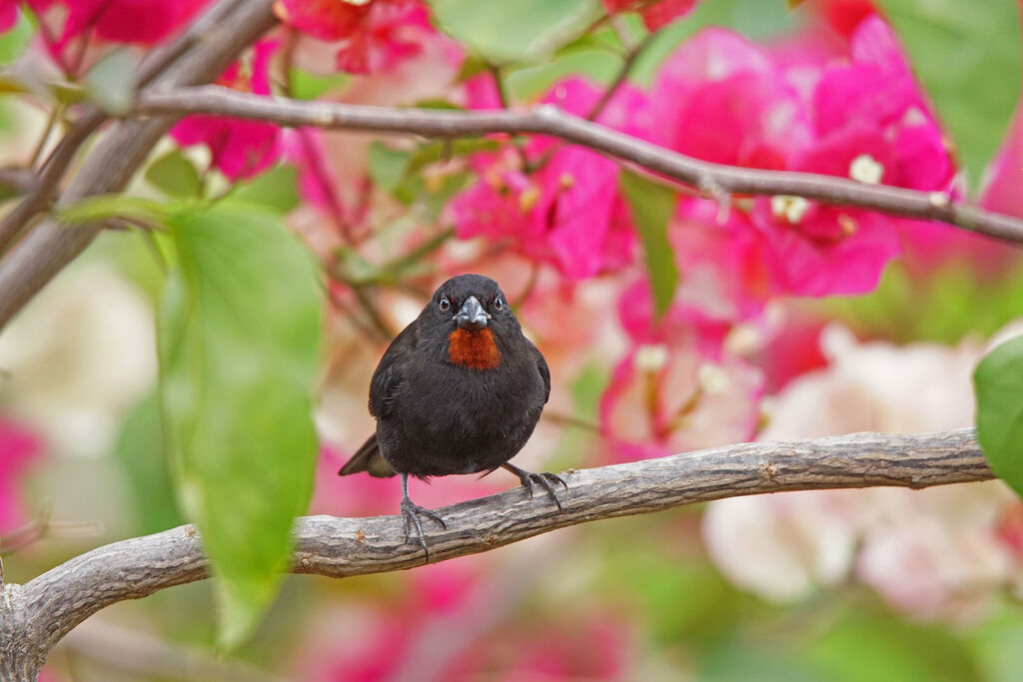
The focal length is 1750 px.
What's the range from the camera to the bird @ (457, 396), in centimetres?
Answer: It's 59.6 centimetres away.
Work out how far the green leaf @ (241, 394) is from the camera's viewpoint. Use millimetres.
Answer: It's roughly 412 millimetres from the lens.
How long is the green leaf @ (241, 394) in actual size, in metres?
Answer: It's 0.101 metres long.
